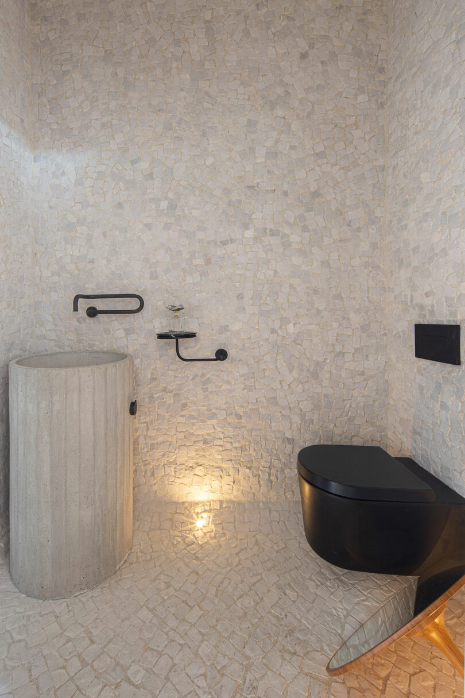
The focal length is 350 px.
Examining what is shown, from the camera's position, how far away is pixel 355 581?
132 cm

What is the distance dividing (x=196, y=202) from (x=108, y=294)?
0.61m

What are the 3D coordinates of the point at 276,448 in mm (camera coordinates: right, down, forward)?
(221, 496, 1730)

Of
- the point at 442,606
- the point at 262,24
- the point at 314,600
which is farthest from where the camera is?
the point at 262,24

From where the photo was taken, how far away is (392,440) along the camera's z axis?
1672mm

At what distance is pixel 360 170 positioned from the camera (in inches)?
65.3

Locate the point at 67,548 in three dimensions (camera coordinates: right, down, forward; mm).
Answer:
(-589, 711, 1244)

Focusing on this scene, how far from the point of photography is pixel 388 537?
1.17m

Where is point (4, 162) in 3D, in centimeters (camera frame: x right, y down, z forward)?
(-98, -81, 151)

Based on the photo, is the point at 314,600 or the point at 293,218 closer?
the point at 314,600

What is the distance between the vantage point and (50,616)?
116 cm

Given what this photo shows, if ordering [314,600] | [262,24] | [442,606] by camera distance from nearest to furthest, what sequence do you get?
[442,606], [314,600], [262,24]

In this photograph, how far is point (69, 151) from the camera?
1.68 meters

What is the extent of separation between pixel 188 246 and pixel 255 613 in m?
1.51

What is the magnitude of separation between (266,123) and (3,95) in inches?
45.5

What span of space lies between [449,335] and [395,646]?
3.29ft

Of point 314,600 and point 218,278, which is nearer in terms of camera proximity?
point 314,600

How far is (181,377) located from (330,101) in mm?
1492

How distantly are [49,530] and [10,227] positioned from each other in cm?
127

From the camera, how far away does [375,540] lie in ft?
3.87

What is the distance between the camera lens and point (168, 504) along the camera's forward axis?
172cm

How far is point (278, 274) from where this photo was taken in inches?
66.5
